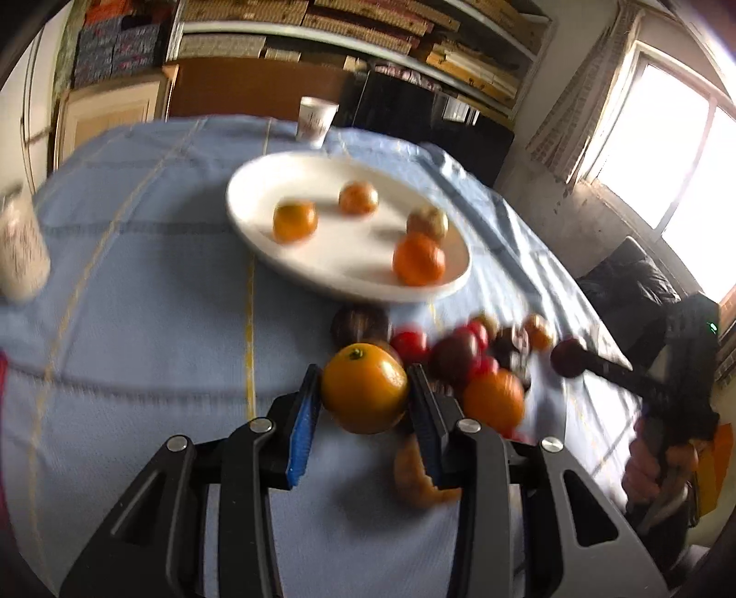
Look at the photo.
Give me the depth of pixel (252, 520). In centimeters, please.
4.2cm

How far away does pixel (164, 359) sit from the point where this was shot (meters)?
0.144m

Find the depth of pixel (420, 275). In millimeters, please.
230mm

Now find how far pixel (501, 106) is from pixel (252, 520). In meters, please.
1.946m

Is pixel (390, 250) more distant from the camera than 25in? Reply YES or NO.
NO

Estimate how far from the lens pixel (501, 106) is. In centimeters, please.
126.5cm

